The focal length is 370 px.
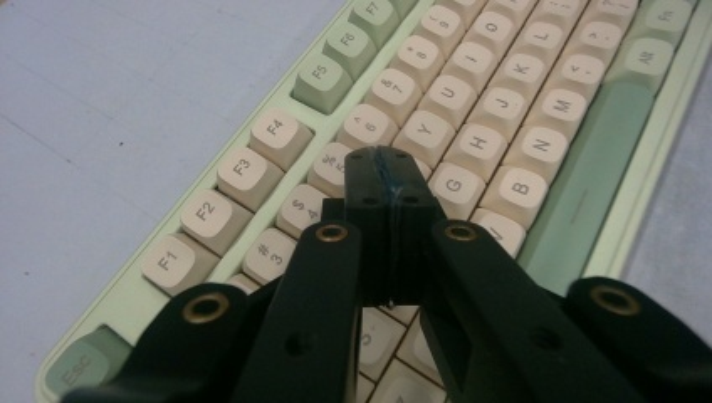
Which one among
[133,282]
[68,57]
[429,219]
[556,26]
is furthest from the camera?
[68,57]

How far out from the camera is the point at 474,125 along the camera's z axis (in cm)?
13.0

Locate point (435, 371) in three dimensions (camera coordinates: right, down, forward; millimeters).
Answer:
(22, 47, 101)

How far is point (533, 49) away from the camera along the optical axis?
0.142 meters

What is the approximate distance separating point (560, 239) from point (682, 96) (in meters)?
0.082

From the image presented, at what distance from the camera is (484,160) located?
0.124m

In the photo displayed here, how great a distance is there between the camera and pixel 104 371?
0.341ft

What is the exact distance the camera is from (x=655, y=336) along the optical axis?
2.17 inches

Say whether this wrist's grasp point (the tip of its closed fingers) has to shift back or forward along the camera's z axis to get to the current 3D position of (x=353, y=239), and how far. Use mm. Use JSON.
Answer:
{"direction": "back", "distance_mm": 32}

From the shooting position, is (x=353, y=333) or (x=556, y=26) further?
(x=556, y=26)

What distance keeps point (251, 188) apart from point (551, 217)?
0.323 feet

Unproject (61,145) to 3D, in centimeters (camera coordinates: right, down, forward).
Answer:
(-15.6, -3.0, 19.1)

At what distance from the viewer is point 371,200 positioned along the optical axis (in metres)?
0.087

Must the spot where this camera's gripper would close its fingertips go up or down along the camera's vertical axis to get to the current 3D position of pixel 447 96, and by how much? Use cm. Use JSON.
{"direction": "up", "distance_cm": 3.5}

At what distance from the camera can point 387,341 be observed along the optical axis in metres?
0.105

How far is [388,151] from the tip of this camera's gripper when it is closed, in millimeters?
11

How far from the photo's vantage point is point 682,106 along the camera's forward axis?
0.442ft

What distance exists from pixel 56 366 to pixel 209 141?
11.0cm

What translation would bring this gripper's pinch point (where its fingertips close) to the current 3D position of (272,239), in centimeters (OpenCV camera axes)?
(-3.1, 1.7, 0.9)

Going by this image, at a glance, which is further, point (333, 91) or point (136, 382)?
point (333, 91)

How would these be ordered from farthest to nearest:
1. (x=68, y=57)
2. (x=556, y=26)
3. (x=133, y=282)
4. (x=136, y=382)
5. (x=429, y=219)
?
1. (x=68, y=57)
2. (x=556, y=26)
3. (x=133, y=282)
4. (x=429, y=219)
5. (x=136, y=382)

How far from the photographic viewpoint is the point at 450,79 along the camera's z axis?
0.452 feet

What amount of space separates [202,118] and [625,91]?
0.185m

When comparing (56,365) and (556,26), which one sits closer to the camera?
(56,365)

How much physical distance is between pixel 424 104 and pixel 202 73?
13.3 cm

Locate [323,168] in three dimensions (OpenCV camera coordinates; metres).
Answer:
(-0.011, -0.011, 0.124)

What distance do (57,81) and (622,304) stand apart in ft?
0.923
